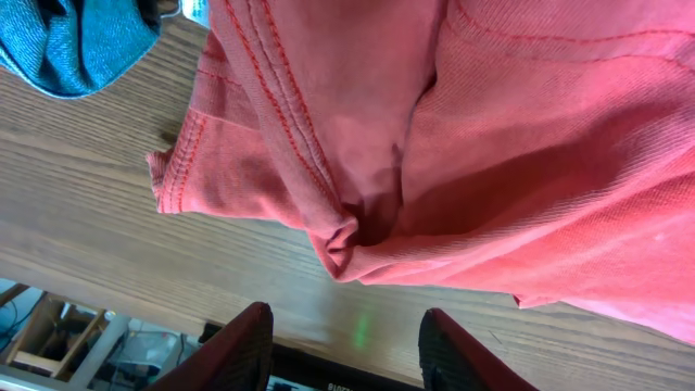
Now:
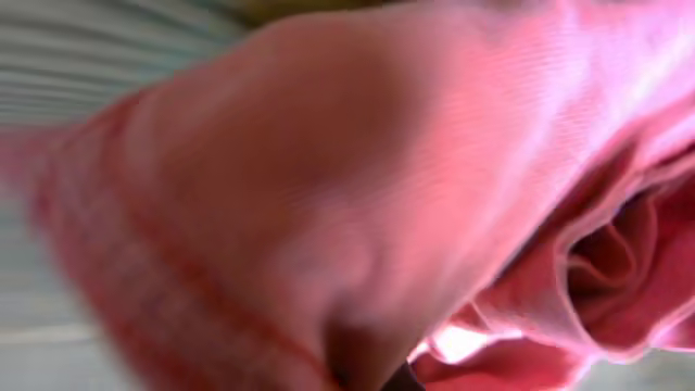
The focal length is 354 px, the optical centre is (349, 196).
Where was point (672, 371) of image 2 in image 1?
out of view
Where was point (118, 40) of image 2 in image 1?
out of view
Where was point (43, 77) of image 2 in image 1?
out of view
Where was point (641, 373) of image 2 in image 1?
out of view
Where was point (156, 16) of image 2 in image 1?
out of view
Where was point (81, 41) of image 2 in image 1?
out of view
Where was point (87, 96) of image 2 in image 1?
out of view
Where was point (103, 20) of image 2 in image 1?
out of view
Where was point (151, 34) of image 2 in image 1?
out of view
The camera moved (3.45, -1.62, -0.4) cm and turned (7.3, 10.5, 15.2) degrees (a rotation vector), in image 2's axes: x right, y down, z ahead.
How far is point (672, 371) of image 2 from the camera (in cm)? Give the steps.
Same point in image 1: out of view, so can't triangulate
Depth by eye: about 31.3 cm
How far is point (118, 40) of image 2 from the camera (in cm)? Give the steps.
Same point in image 1: out of view, so can't triangulate
Depth by eye: about 9.9 cm
